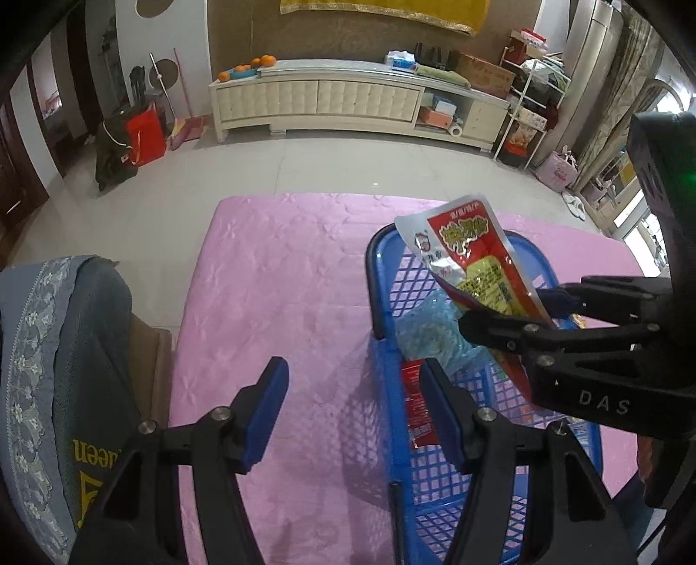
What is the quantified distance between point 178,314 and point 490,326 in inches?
33.38

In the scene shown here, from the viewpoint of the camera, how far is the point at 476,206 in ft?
0.505

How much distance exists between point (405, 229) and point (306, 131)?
1.469 meters

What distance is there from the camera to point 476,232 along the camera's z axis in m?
0.153

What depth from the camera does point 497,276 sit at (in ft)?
0.479

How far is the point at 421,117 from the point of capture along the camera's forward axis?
1.266m

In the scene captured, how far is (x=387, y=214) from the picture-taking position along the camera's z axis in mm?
379

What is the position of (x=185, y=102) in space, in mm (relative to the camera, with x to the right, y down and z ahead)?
(-1042, -1190, 1117)

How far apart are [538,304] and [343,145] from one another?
4.432 ft

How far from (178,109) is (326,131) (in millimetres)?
1018

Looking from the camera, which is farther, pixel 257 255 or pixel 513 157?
pixel 513 157

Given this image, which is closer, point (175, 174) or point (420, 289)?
point (420, 289)

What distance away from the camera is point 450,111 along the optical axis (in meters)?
1.196

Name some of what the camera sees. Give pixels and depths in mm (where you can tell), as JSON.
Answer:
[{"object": "small red packet", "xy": [418, 413]}, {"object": "grey covered chair", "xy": [61, 350]}, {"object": "white cabinet", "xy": [322, 99], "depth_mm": 1098}, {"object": "basket", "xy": [374, 277], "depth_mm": 167}]

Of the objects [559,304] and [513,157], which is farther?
[513,157]

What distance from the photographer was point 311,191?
3.384ft

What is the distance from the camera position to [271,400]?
0.092 meters

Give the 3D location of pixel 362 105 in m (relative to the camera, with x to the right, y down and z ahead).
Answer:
(0.058, -0.970, 1.151)
